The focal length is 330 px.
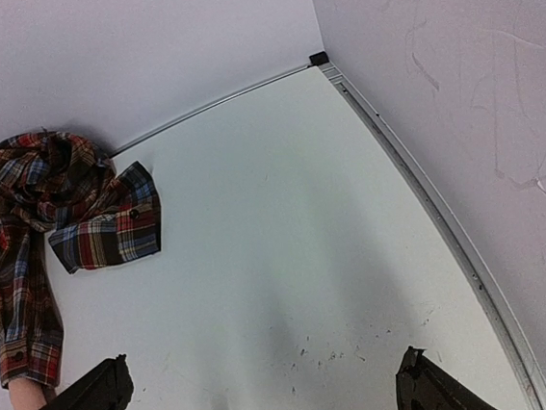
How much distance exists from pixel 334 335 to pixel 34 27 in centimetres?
57.6

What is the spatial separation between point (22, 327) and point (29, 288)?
6.8 centimetres

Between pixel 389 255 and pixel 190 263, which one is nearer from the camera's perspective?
pixel 389 255

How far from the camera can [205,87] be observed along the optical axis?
0.540 metres

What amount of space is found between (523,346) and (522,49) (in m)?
0.219

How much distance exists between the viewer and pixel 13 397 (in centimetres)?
25.6

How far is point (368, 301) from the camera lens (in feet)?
0.885

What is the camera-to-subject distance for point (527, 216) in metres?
0.186

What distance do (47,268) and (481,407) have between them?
53.6cm

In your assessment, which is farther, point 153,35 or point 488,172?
point 153,35

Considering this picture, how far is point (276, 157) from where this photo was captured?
40.7 cm

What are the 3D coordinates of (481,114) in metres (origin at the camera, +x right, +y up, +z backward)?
(0.153, 0.067, -0.205)

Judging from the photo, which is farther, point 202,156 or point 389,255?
point 202,156

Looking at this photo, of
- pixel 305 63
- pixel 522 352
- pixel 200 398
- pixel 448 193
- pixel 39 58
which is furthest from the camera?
pixel 305 63

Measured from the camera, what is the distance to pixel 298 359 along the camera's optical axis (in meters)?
0.258

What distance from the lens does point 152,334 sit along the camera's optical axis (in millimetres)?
310

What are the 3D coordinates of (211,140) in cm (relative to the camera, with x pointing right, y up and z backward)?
(-8.9, 9.4, -46.9)

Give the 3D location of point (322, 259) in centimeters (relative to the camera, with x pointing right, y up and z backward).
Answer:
(4.6, -5.1, -30.8)

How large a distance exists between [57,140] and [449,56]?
1.751 feet

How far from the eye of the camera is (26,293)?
0.347m

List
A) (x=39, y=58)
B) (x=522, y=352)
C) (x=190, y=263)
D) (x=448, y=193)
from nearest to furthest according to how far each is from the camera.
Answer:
(x=522, y=352)
(x=448, y=193)
(x=190, y=263)
(x=39, y=58)

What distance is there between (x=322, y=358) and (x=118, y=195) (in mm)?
344

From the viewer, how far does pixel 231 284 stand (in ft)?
1.048
